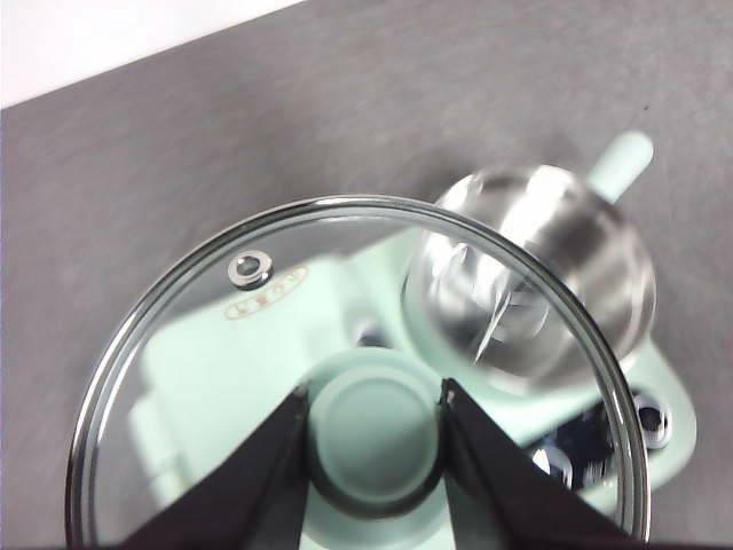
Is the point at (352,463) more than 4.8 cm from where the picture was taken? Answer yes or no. yes
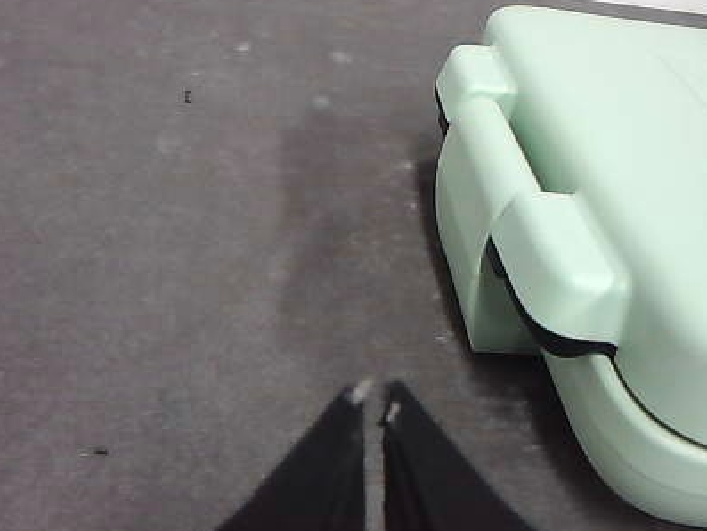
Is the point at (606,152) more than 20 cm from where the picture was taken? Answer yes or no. yes
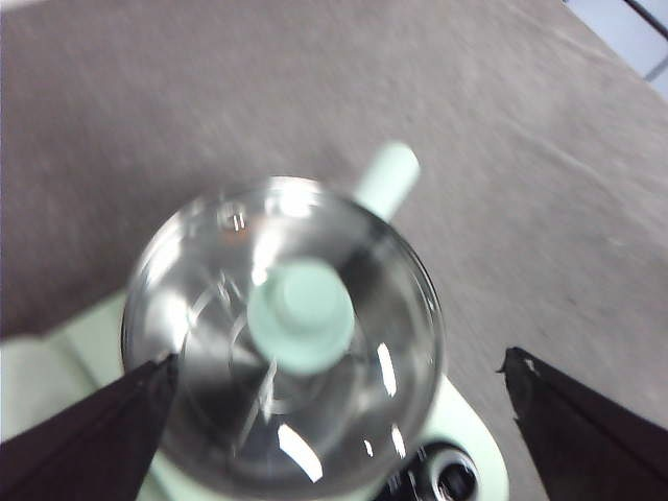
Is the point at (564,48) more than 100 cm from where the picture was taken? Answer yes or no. no
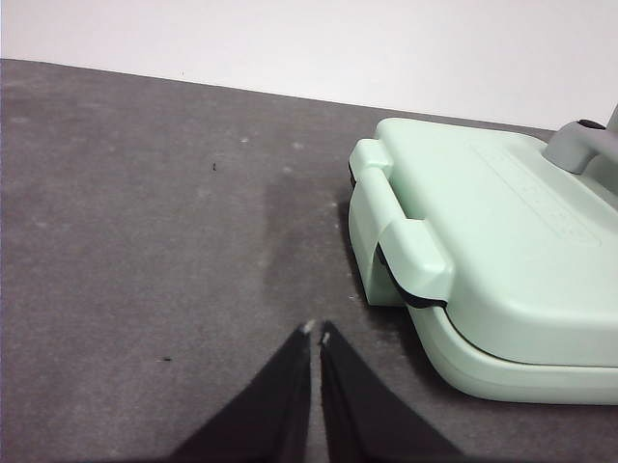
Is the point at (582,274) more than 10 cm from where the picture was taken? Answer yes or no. yes
